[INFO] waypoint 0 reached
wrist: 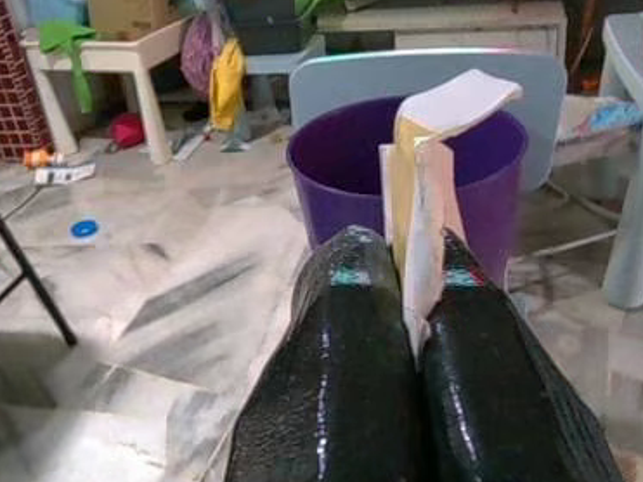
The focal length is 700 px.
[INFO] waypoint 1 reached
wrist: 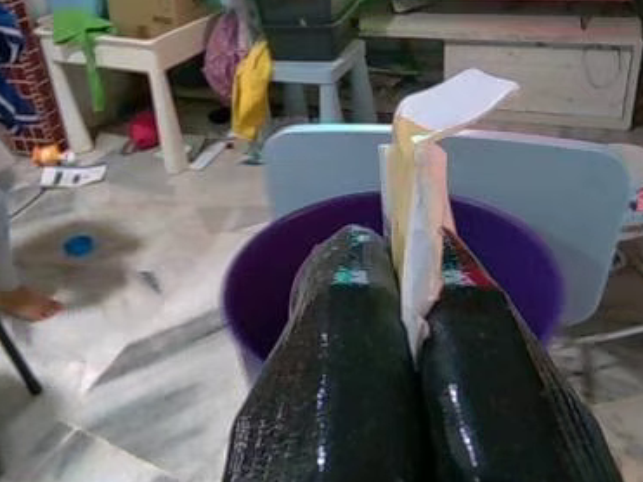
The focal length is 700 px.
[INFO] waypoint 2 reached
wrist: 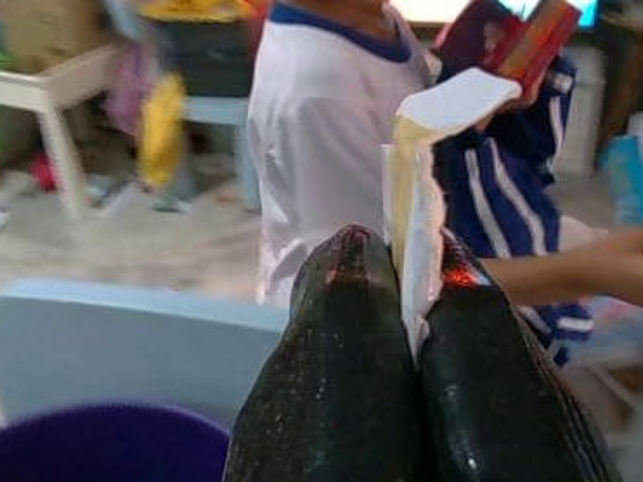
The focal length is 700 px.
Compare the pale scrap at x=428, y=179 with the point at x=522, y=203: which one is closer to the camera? The pale scrap at x=428, y=179 is closest.
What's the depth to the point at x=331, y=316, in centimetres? The point at x=331, y=316 sits about 6.9 cm away.
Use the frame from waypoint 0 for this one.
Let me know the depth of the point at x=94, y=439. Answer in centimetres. Maybe 127.2 cm.
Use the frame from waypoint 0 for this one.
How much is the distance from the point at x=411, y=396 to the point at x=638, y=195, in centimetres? I get 134.6 cm.
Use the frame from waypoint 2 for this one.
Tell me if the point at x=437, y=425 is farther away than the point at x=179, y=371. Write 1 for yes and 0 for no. 0
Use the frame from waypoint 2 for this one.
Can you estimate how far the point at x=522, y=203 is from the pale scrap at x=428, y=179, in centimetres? I'd say 55.3 cm.
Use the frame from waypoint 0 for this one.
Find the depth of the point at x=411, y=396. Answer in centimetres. About 6.3 cm.
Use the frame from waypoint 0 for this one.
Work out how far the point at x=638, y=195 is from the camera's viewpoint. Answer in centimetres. The camera is 127.7 cm from the point at x=638, y=195.
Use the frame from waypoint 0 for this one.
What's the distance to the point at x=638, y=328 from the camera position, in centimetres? 134.6 cm, roughly.
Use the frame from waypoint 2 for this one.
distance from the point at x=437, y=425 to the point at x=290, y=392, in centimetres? Just about 1.3 cm.
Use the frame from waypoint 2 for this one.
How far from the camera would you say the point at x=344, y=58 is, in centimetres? Around 54.2 cm.
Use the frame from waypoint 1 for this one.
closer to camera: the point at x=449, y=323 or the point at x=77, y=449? That would be the point at x=449, y=323.
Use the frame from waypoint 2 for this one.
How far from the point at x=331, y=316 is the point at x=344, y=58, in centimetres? 49.6 cm
